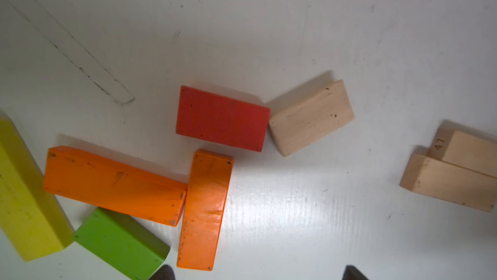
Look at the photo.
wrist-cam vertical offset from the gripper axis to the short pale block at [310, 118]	Up by 0.055 m
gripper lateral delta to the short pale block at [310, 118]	Right by 0.037 m
